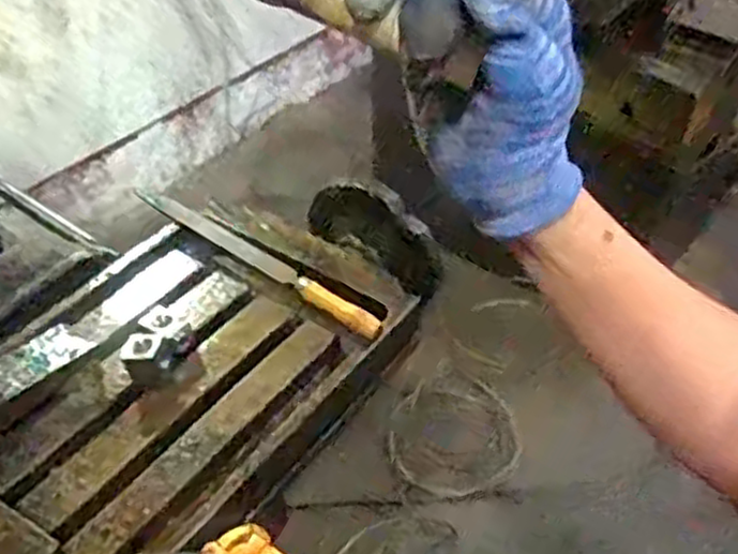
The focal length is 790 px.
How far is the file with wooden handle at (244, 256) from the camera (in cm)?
68.3
